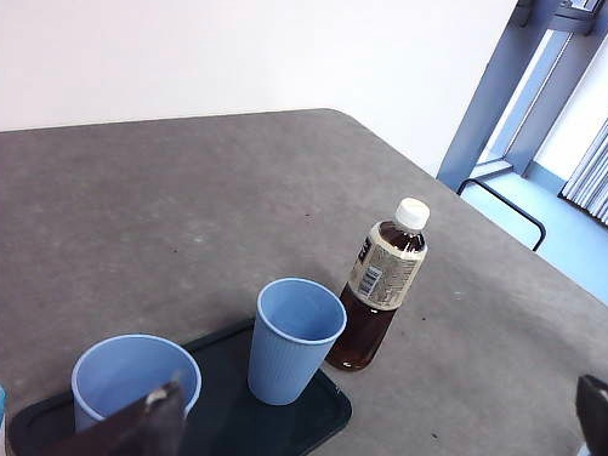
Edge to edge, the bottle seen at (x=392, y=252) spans 5.9cm.
